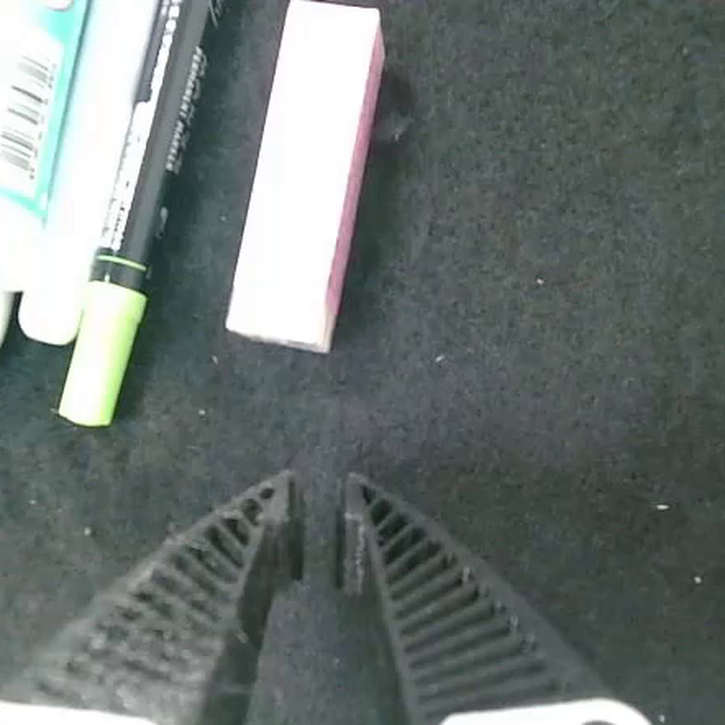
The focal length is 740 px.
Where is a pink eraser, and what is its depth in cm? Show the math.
Location: (332, 53)
Opposite edges: (257, 163), (359, 182)
Apparent span = √((359 - 257)² + (182 - 163)²) = 104 px
Real span ≈ 1.9 cm
Distance from the camera = focal length · real span / apparent span = 740 · 1.9 / 104 = 13.5 cm
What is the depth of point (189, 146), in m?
0.15
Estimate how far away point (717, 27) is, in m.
0.14
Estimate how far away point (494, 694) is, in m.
0.08
